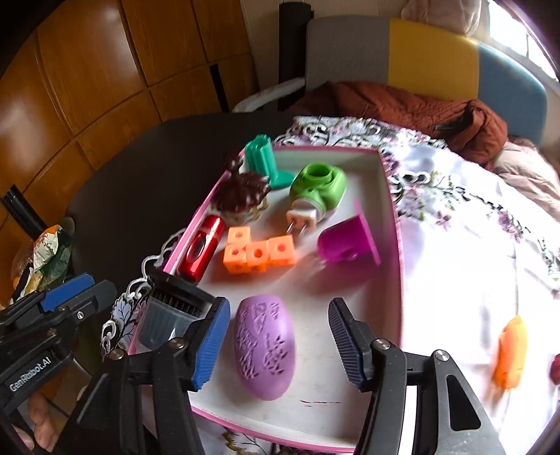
[request] Tell me the depth offset from pixel (224, 322) to pixel (420, 191). Report lengths in cm. Leave out the unit.
[reply] 11.7
[request] Pixel (158, 120) and pixel (132, 309): which one is nearer to the camera?
[reply] pixel (132, 309)
[request] farther from camera: pixel (161, 217) than pixel (343, 335)?
[reply] yes
[request] Calculate the distance from pixel (158, 120) to pixel (343, 335). Report lengths in cm. Leave out the unit.
[reply] 107.5
[request] What is the depth value of pixel (313, 235)? Report lengths in cm. Leave out the unit.
[reply] 20.3
[request] Tell me how far it is between pixel (224, 322) and pixel (132, 309). Report lengths in cm. Leave out the unit.
[reply] 15.0
[request] Compute the norm of the vector from pixel (420, 191) to pixel (313, 235). Report lengths in cm. Leave out the unit.
[reply] 15.9
